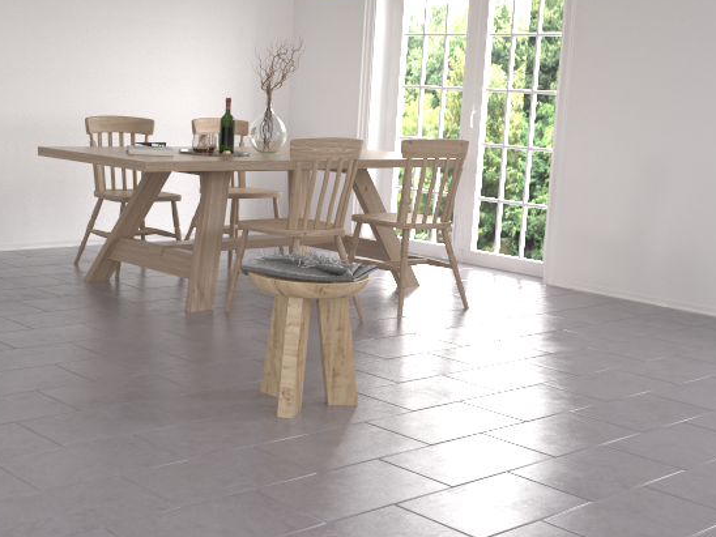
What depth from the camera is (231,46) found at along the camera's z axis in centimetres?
833

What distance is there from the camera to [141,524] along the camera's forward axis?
2943 mm

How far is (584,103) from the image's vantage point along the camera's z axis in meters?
6.98

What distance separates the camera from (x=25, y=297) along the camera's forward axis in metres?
5.79

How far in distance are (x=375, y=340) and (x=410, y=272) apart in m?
1.58

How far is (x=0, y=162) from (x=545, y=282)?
349 cm

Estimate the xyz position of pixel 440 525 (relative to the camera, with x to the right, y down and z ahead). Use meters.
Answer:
(0.22, 0.68, 3.10)

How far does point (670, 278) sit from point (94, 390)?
3.71m

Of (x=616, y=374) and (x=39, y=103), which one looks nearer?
(x=616, y=374)

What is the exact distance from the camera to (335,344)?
4.15 metres

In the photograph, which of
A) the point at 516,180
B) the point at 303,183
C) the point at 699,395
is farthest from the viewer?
the point at 516,180

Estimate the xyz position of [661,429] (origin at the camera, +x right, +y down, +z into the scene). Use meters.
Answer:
(1.06, 0.56, 4.19)

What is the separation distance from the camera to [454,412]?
421 cm

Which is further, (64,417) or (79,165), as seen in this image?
(79,165)

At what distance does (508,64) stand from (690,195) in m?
1.62

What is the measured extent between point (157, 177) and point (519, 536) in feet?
12.4

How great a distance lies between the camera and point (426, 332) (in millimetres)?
5572

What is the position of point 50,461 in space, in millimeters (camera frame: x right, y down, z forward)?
(-907, 571, 3360)

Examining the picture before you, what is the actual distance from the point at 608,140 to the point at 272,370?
3.37m

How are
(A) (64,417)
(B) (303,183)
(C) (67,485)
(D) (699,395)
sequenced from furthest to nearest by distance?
(B) (303,183), (D) (699,395), (A) (64,417), (C) (67,485)

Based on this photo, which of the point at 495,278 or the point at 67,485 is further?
the point at 495,278

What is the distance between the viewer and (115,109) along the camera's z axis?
303 inches

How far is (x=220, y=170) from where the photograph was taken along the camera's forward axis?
5689 millimetres
